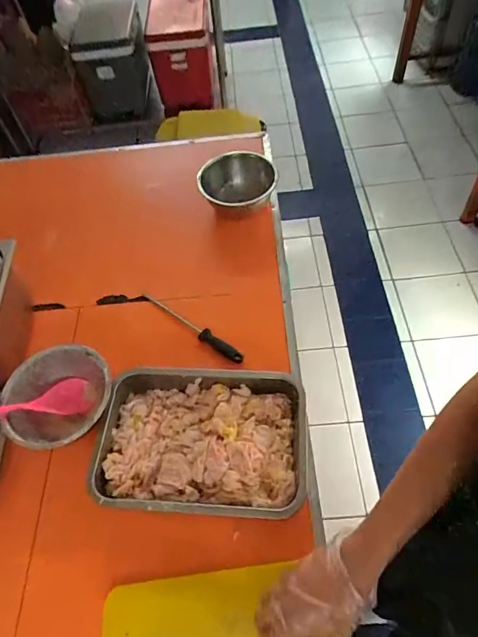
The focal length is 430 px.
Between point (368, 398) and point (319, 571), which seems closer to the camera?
point (319, 571)

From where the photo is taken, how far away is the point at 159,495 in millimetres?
610

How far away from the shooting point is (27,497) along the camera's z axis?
0.797 m

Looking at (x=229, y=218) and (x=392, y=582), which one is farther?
(x=229, y=218)

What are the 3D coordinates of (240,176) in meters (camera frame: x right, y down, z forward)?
(0.003, -0.314, 0.941)

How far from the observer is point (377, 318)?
1670 millimetres

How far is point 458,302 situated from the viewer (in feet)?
5.511

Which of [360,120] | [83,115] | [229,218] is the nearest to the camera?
[229,218]

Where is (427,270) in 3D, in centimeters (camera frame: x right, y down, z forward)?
(86.1, -21.9, 195.1)

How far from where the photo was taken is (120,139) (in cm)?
238.9

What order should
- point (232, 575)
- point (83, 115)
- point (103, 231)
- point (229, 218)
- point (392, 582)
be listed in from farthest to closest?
point (83, 115), point (103, 231), point (229, 218), point (232, 575), point (392, 582)

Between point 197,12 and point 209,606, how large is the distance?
2.607 m

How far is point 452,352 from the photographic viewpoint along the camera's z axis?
5.363ft

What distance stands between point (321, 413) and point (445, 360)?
538 millimetres

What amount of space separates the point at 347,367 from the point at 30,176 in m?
1.194

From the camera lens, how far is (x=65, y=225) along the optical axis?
1.178 m

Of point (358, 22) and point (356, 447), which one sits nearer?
point (356, 447)

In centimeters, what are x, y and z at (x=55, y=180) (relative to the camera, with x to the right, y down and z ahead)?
(-47.2, -35.4, 109.6)

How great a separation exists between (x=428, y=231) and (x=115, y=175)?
1451mm

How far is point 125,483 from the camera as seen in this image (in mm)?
626

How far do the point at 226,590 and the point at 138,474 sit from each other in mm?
195

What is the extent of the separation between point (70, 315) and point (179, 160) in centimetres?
54.0

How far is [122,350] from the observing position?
814 millimetres
